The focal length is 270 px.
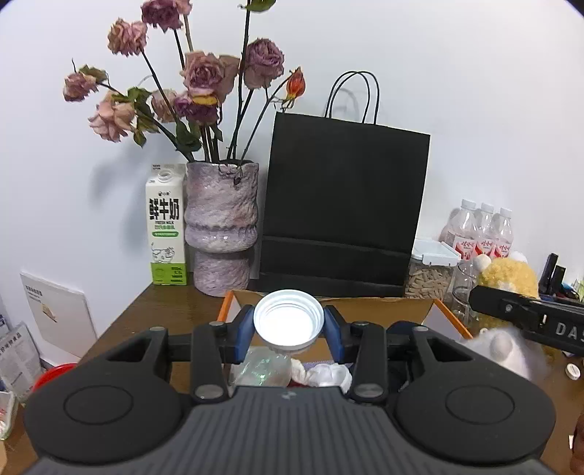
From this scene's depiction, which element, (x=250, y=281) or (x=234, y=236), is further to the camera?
(x=250, y=281)

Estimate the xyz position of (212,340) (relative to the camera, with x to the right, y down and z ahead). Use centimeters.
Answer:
(-2.7, 3.3, 8.8)

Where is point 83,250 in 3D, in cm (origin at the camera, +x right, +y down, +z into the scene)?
(-59.3, 1.8, 62.0)

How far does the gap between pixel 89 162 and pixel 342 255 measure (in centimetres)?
64.7

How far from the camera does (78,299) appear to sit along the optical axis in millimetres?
672

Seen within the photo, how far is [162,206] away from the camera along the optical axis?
46.0cm

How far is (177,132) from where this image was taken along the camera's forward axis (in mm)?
387

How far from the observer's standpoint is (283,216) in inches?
17.33

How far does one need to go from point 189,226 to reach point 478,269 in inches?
16.95

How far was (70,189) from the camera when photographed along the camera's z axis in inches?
22.12

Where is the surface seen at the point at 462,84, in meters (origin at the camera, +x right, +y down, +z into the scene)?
(0.378, -0.349, 0.429)

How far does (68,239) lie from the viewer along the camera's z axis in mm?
612

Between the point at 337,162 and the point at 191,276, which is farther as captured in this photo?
the point at 191,276

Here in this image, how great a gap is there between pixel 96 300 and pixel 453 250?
3.150 ft

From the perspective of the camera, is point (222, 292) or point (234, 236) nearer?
point (234, 236)

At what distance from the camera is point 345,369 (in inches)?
10.77

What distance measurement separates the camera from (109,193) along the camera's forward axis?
0.56 meters

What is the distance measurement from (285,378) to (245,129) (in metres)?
0.45

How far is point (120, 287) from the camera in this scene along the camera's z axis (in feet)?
2.12

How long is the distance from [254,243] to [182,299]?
17.1 centimetres

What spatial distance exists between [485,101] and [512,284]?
21.42 inches

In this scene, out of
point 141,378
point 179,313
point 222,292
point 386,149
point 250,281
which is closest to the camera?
point 141,378

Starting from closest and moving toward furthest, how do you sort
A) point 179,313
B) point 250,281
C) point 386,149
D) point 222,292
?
point 386,149 → point 179,313 → point 222,292 → point 250,281
